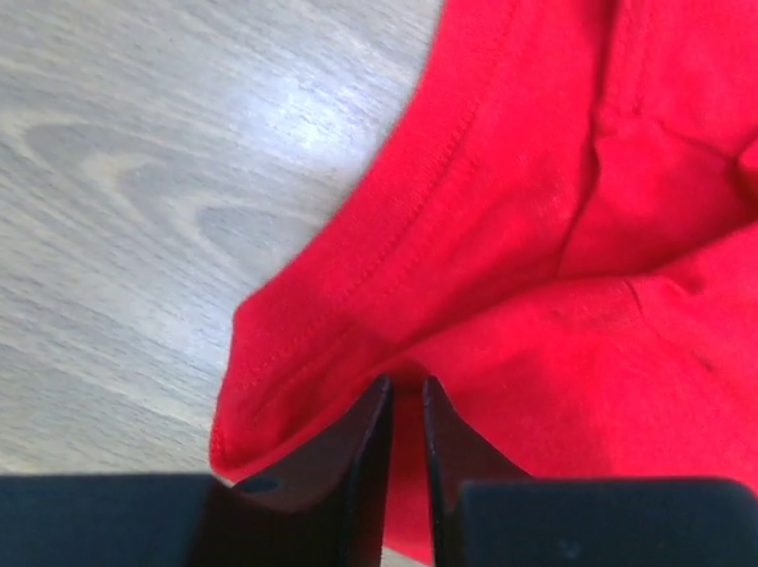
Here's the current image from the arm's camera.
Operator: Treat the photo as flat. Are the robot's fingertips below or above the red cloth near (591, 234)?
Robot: below
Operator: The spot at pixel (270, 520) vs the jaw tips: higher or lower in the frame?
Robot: lower
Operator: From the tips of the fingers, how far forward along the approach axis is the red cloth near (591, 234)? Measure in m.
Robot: around 0.032m
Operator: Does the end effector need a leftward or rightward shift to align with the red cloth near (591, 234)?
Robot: right
